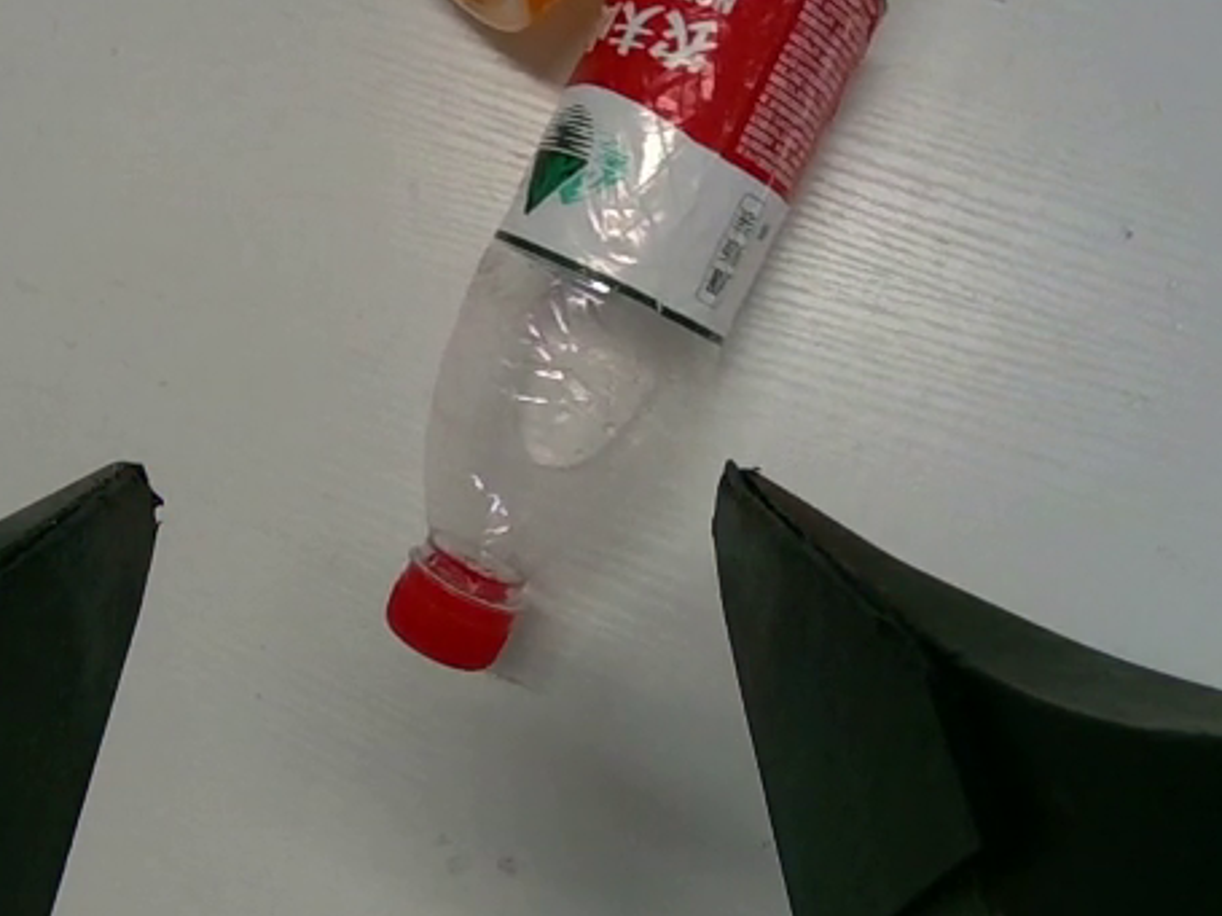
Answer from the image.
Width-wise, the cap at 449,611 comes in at 0.031 meters.
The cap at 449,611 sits 0.261 meters from the camera.
